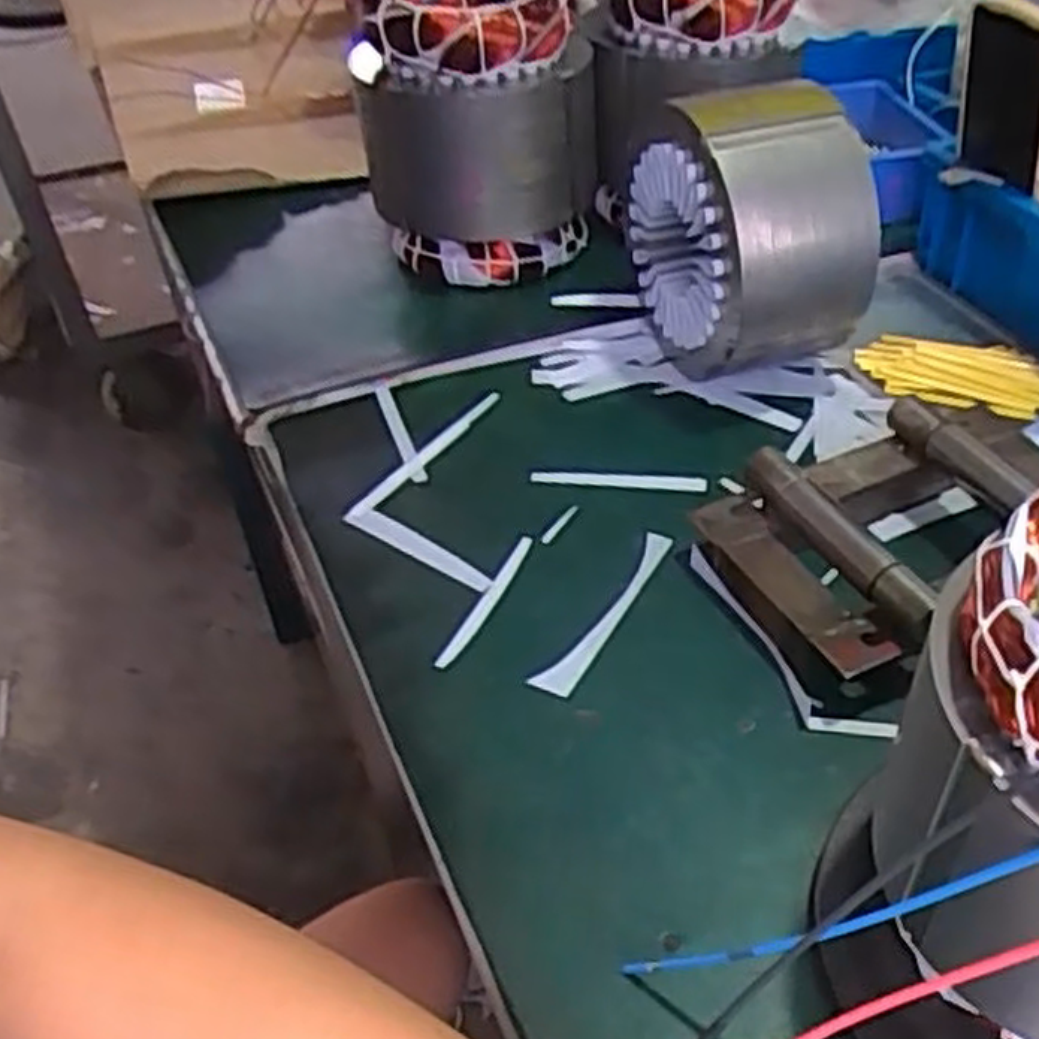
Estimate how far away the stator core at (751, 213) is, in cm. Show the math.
Edges: (753, 85), (751, 367)
Actual size ~ 16.6 cm
Size in pixels = sqrt((753 - 751)**2 + (367 - 85)**2) = 282 px
Focal length ~ 1090 px
Distance = focal length * actual size / size in pixels = 1090 * 16.6 / 282 = 64.2 cm
